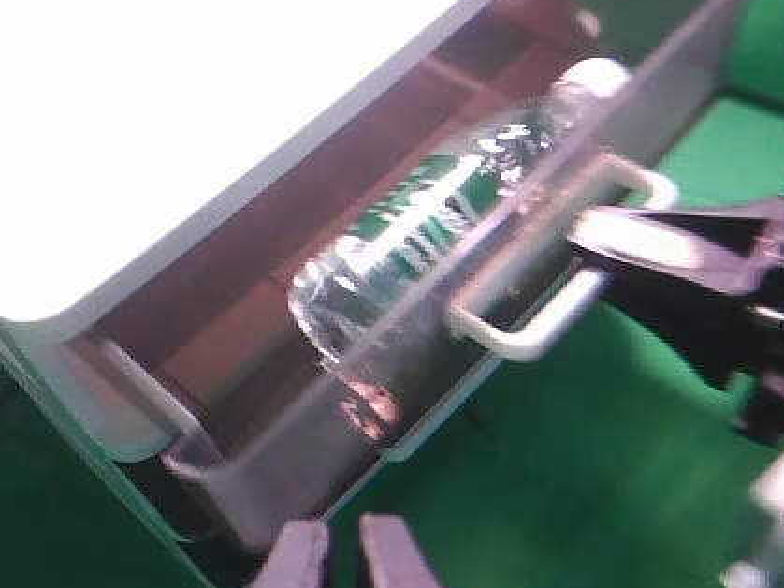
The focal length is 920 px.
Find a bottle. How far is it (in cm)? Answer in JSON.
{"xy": [356, 278], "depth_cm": 37.6}
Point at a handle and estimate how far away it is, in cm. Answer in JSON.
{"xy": [580, 291], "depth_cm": 39.2}
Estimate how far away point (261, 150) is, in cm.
35.1
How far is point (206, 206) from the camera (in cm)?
34.1
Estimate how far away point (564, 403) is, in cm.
60.3
